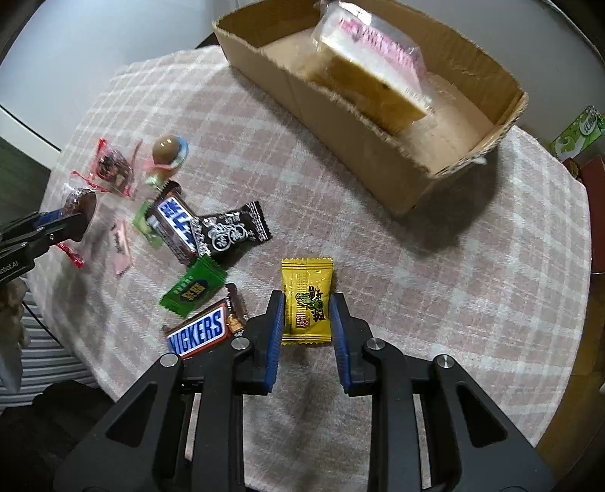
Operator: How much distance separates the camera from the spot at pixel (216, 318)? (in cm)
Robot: 12.3
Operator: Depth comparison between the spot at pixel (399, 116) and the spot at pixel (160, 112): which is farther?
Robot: spot at pixel (160, 112)
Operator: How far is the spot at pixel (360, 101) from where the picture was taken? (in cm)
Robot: 11.6
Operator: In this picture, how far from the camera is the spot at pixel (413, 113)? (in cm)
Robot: 11.5
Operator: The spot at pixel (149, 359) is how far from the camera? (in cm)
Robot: 14.1
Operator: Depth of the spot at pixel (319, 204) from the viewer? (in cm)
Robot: 15.3
